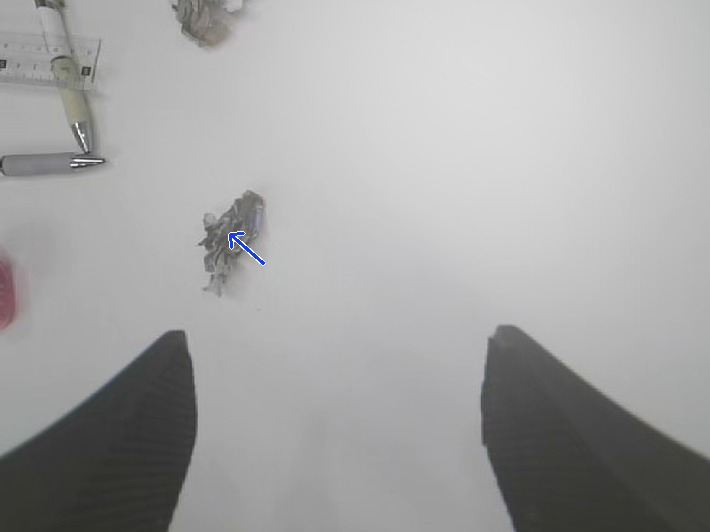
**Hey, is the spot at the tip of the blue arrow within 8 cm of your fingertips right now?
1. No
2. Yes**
1.

